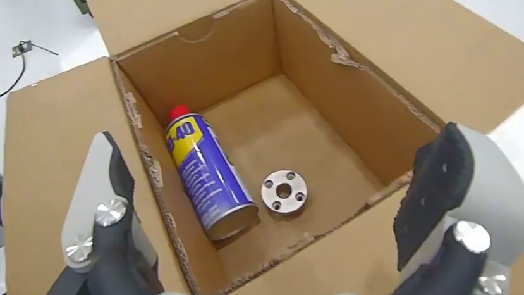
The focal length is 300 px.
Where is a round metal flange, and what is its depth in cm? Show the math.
Location: (284, 192)
Endpoints: (261, 192), (307, 192)
Size in pixels = 307 - 261 = 46 px
Physical size ≈ 5.7 cm
Distance = focal length × physical size / size in pixels = 300 × 5.7 / 46 = 37.2 cm
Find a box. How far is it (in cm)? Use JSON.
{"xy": [323, 80], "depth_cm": 40.1}
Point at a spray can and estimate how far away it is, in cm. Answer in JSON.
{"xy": [225, 207], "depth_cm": 32.7}
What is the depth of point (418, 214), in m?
0.09
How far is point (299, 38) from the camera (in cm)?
40.2
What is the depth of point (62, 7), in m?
1.92
